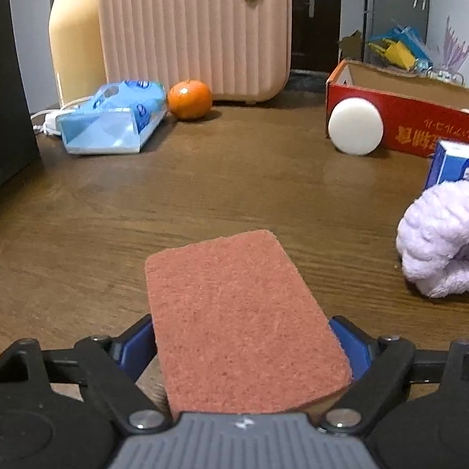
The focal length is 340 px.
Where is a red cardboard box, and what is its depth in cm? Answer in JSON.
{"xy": [419, 117], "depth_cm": 33.3}
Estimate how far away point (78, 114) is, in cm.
33.7
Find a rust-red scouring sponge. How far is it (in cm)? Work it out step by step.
Pixel: (239, 319)
Edge pixels: (157, 343), (322, 311)
Apparent size = √((322 - 157)² + (343 - 311)²) = 168 px
Real size ≈ 6.7 cm
Distance = focal length × real size / apparent size = 340 × 6.7 / 168 = 13.6 cm
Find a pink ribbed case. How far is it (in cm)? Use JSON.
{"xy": [197, 27], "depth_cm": 42.4}
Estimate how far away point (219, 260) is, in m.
0.159
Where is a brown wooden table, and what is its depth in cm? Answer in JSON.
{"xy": [76, 225], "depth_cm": 26.0}
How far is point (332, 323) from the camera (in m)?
0.132
